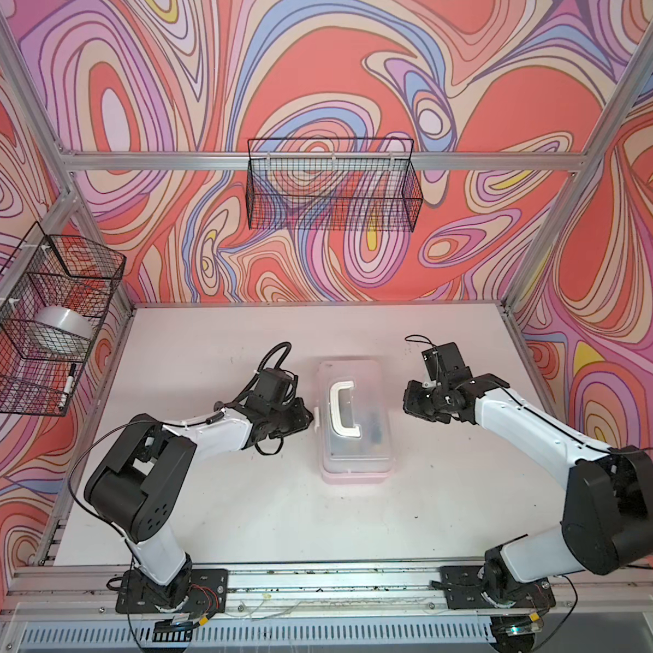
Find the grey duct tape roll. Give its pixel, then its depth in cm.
(70, 320), 75.1 cm
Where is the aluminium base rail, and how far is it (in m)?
(286, 605), 0.735 m
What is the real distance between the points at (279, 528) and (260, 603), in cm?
13.4
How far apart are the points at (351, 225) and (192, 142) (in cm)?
44.7
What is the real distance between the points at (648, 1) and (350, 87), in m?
0.548
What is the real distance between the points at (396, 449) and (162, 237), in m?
0.824
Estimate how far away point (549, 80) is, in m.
0.824
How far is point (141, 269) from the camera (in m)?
1.175
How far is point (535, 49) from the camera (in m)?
0.789
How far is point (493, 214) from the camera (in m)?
1.066
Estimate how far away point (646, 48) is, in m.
0.759
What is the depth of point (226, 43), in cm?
78.0
